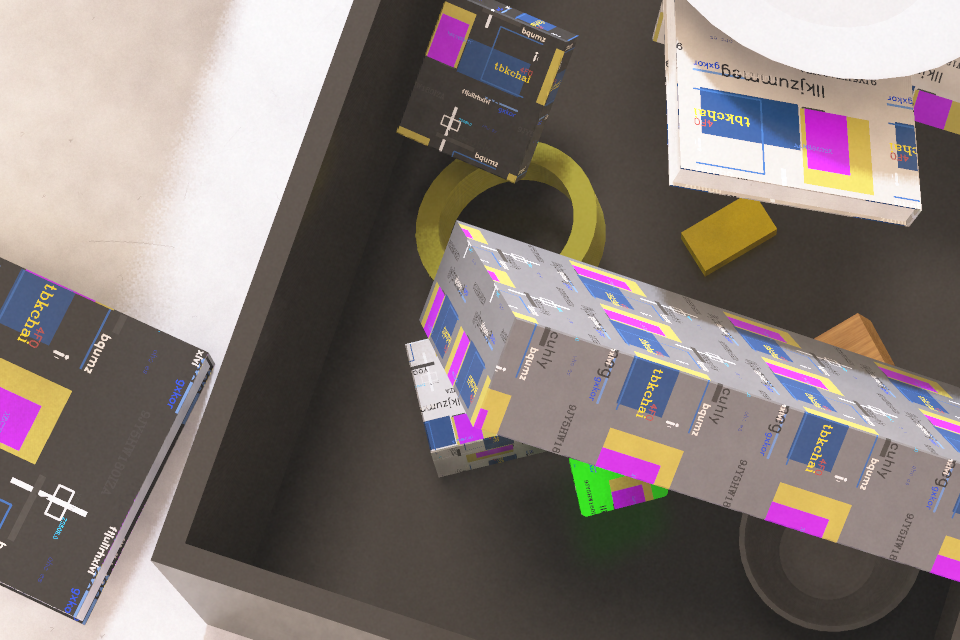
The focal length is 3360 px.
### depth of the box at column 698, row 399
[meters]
1.57

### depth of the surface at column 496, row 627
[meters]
1.87

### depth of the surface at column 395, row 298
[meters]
1.92

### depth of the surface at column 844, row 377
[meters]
1.70

